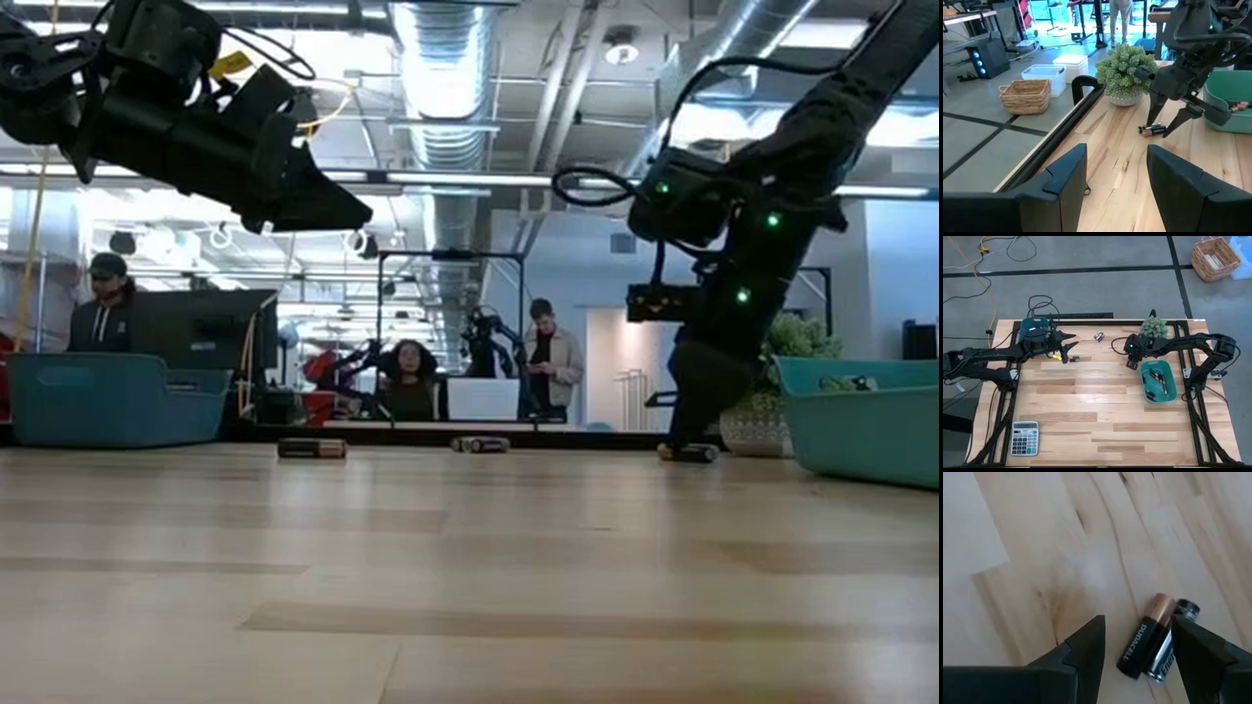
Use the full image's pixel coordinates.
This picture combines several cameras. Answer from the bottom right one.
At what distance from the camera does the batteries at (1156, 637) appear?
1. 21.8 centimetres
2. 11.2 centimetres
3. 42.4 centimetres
2
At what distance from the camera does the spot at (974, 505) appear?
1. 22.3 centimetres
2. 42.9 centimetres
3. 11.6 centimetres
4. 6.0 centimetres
3
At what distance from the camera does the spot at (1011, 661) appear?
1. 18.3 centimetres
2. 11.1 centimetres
2
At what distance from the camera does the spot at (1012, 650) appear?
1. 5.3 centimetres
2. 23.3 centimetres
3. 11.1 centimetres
3
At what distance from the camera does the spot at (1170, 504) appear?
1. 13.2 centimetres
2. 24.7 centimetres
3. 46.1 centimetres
1
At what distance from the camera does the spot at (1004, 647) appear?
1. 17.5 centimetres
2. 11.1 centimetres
2
